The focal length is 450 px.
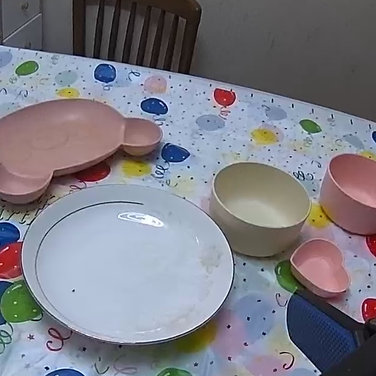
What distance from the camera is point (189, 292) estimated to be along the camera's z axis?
1.368ft

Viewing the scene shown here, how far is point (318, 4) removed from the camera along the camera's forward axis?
1284 mm

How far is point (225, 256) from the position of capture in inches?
16.99

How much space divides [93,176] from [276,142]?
28.8cm

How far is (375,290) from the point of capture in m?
0.463

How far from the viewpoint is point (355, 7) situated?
50.13 inches

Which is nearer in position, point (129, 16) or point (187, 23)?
point (187, 23)

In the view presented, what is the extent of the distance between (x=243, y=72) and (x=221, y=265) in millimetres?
1132

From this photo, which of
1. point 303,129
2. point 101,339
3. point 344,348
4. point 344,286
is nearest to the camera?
point 344,348

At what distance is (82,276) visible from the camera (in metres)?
0.420

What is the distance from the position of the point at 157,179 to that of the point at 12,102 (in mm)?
275

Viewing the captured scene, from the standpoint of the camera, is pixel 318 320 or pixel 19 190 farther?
pixel 19 190

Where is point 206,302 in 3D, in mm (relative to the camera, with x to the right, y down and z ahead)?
(17, 102, 394)

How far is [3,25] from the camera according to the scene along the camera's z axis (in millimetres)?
1120

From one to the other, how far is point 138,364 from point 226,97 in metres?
0.511

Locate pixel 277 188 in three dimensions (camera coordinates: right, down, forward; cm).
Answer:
(10.5, 0.0, 52.2)

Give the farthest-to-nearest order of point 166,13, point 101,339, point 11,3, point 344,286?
1. point 166,13
2. point 11,3
3. point 344,286
4. point 101,339

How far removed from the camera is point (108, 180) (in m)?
0.536

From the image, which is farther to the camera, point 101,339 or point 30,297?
point 30,297

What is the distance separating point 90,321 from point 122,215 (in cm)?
14.4

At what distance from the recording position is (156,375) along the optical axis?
0.351 meters

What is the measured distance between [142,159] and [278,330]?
28.6cm

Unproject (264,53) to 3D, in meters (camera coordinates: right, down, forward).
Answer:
(0.254, -0.435, 1.404)
